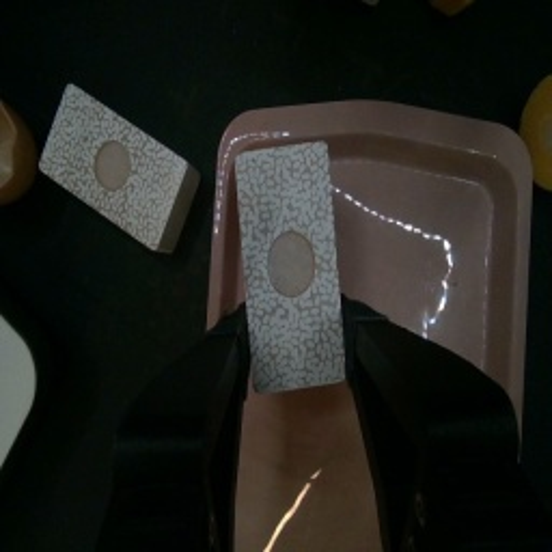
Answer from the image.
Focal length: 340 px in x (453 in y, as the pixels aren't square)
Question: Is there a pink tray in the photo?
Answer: Yes, there is.

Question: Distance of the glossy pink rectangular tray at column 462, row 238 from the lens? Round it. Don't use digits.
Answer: Sixteen centimetres.

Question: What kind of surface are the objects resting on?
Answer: A dark, nearly black surface

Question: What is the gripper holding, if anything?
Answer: A rectangular block with a white-and-grey speckled pattern

